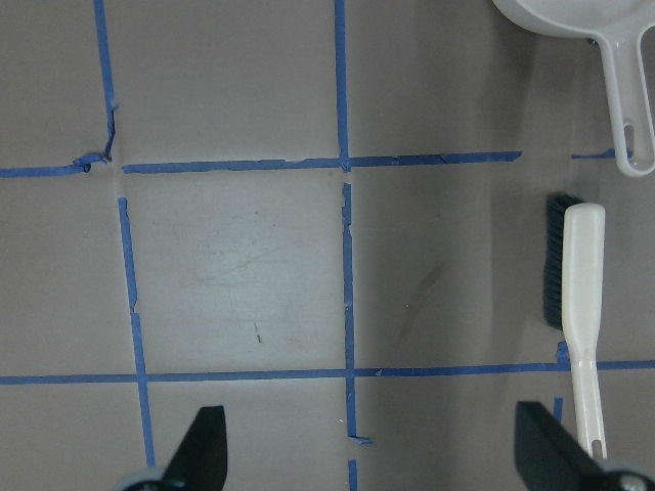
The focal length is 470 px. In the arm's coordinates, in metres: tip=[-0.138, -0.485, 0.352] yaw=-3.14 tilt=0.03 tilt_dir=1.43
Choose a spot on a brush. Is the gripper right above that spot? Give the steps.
Brush: pixel (576, 222)
Spot straight below the gripper: (345, 251)
Error right in the picture ~ 0.219 m
Error up in the picture ~ 0.034 m
Picture right, in the arm's axes = (cos(yaw), sin(yaw)) = (cos(-3.14), sin(-3.14)) = (-1.000, -0.002)
Picture up, in the arm's axes = (-sin(yaw), cos(yaw)) = (0.002, -1.000)
Move = error right * picture right + error up * picture up = 0.219 * (-1.000, -0.002) + 0.034 * (0.002, -1.000) = (-0.219, -0.034) m
New position = tip + move = (-0.138, -0.485) + (-0.219, -0.034) = (-0.357, -0.519) m
Distance to move = sqrt((-0.219)**2 + (-0.034)**2) = 0.222 m
Lined up (within 0.02 m)? 0.222 >= 0.02, so no
